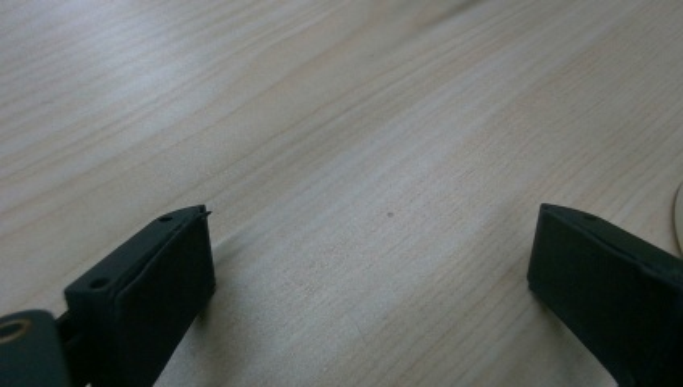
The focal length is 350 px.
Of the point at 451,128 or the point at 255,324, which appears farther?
the point at 451,128

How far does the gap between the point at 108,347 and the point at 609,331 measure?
0.291 ft

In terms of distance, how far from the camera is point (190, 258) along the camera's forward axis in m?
0.077

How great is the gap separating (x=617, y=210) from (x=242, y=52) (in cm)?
14.7

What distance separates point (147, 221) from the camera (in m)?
0.107

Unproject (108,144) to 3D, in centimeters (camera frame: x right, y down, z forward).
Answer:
(-8.1, -1.7, 12.1)

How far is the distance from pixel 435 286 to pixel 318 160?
5.5 cm

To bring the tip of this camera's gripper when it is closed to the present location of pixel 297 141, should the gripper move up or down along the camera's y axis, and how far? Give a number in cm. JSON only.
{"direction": "up", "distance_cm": 2.6}

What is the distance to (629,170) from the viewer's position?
0.117m

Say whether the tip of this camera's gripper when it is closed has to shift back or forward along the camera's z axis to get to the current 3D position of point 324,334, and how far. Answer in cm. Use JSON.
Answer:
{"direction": "back", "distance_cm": 2.1}

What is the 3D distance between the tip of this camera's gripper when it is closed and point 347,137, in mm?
30

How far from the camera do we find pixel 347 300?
0.317 ft

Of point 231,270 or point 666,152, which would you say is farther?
point 666,152

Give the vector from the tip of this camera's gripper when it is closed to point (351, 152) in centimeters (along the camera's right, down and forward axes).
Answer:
(-0.6, -2.2, 0.6)

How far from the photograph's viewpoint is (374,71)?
13.8 cm

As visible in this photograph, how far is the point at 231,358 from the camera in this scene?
0.089m

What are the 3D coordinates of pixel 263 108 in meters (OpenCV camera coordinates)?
(-0.029, -0.031, 0.129)

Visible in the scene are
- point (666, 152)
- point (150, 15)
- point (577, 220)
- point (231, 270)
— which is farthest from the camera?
point (150, 15)

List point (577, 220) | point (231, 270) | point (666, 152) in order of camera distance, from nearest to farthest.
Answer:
1. point (577, 220)
2. point (231, 270)
3. point (666, 152)

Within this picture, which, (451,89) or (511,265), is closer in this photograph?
(511,265)

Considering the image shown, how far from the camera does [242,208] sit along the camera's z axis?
11.0cm

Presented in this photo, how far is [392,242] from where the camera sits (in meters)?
0.105

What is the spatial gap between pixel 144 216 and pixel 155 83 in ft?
0.189

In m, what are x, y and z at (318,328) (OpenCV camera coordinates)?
(-0.006, 0.036, 0.093)

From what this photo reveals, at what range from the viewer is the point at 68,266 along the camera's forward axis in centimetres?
10.0

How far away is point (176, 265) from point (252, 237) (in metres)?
0.035
